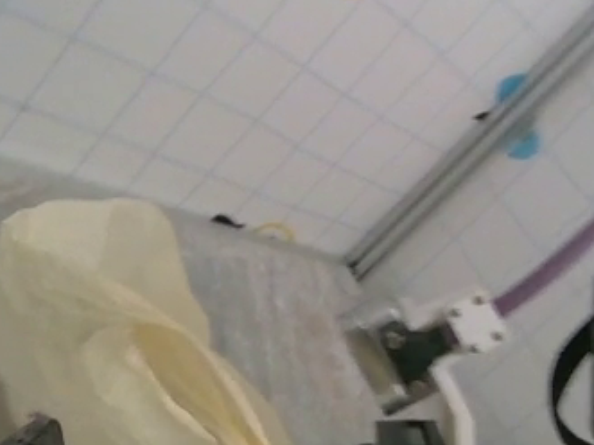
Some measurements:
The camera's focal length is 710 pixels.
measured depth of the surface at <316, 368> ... 68.5 centimetres
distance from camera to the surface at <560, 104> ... 85.9 centimetres
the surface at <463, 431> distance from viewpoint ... 24.3 centimetres
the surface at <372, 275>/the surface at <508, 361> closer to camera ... the surface at <508, 361>
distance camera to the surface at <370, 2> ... 68.0 centimetres
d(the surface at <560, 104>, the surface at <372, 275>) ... 33.7 centimetres
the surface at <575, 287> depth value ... 80.4 centimetres
